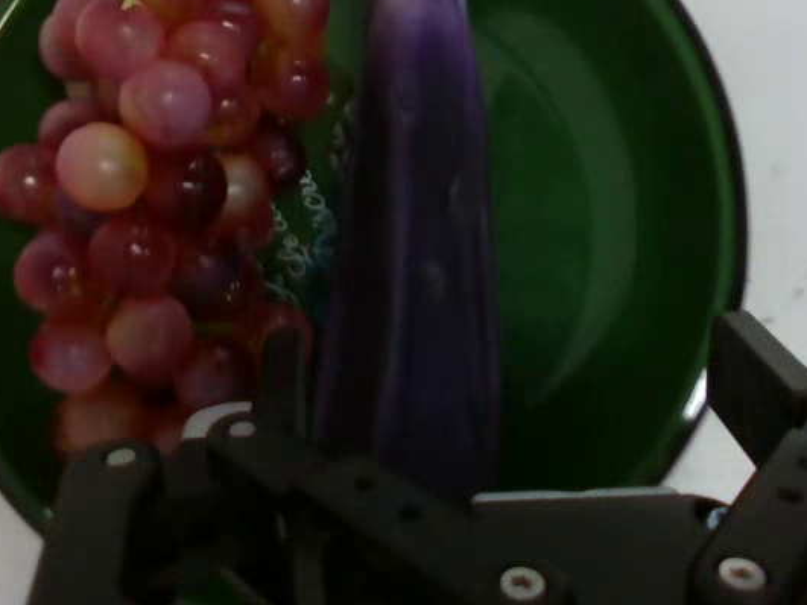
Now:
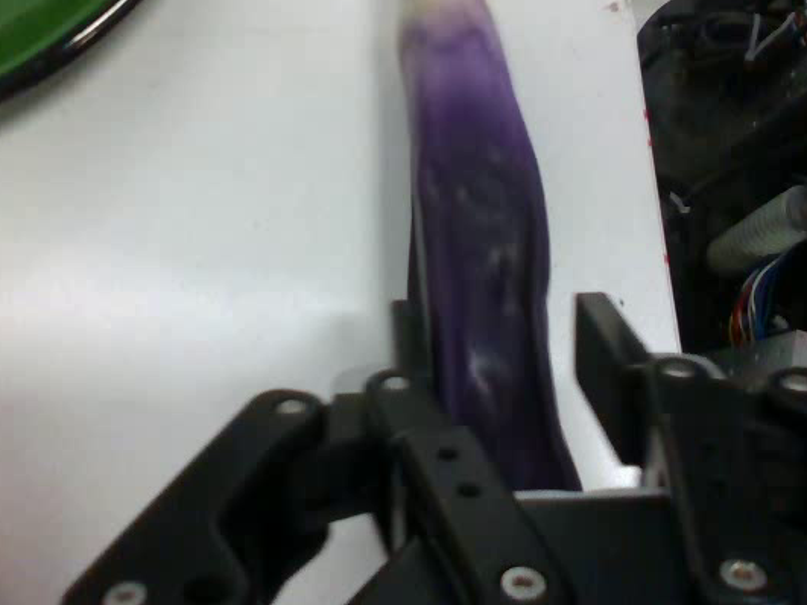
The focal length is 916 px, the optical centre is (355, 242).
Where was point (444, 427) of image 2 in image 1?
on the gripper
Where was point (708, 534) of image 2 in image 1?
on the gripper
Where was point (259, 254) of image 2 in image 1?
out of view
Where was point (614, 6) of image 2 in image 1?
out of view
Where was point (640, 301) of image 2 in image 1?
out of view
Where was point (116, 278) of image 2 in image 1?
out of view
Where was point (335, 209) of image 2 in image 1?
out of view
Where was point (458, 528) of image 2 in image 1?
on the gripper
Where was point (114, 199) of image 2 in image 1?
out of view
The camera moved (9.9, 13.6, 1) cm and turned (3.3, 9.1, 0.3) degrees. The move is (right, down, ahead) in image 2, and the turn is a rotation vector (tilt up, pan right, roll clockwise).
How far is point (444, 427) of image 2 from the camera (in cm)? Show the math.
Same point in image 1: it moves with the camera, so can't triangulate
Depth: about 12.8 cm
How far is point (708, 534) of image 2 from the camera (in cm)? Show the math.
Same point in image 1: it moves with the camera, so can't triangulate
Depth: about 9.9 cm
